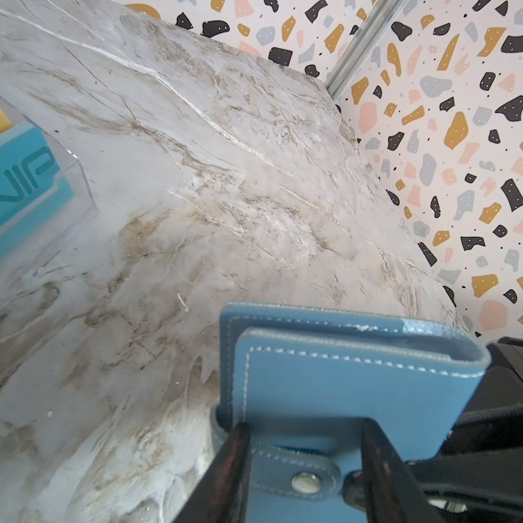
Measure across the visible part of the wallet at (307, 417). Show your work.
Actual size ≈ 7.8 cm
Edge pixels: (213, 409), (449, 430)
Size in the image = √((449 - 213)² + (430 - 409)²) = 237 px
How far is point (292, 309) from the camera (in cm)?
8.8
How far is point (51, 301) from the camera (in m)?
0.207
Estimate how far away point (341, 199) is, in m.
0.497
